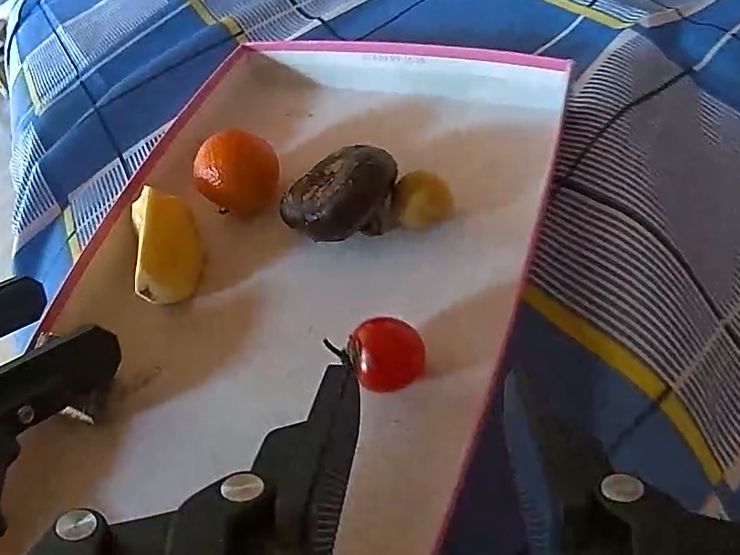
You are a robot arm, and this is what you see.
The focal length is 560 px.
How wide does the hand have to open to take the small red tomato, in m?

0.025

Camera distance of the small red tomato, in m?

0.178

